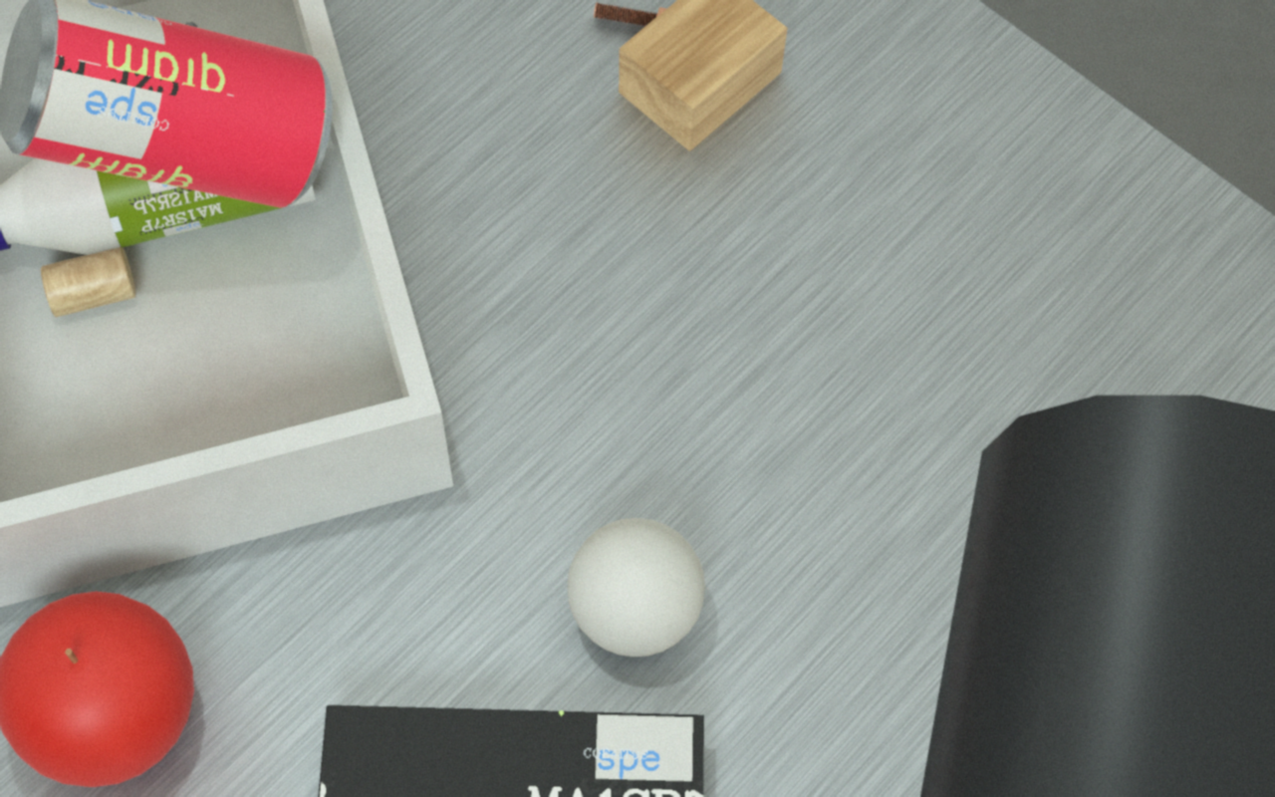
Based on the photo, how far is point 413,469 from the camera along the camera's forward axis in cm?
86.9

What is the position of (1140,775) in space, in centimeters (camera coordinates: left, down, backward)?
(-8.7, 6.5, -35.5)

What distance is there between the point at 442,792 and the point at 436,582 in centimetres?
10.3

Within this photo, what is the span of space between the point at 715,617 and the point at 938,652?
0.095 m

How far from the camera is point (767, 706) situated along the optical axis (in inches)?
33.67

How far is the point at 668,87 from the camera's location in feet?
3.102

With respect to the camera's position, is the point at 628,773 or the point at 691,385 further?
the point at 691,385

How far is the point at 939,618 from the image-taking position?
873mm

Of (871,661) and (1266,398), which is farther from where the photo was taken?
(1266,398)

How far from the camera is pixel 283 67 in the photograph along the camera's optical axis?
33.46 inches

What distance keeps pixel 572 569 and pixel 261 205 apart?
0.746 feet

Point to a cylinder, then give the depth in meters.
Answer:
[88, 282], 0.909 meters

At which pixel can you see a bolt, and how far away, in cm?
[625, 14], 99.6 cm

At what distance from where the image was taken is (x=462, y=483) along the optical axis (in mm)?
897

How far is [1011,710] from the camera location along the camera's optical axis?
376 mm

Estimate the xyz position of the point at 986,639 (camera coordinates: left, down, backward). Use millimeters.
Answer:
(-66, 46, -389)

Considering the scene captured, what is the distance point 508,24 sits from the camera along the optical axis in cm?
100.3

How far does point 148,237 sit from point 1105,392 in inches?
17.06

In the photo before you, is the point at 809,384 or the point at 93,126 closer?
the point at 93,126
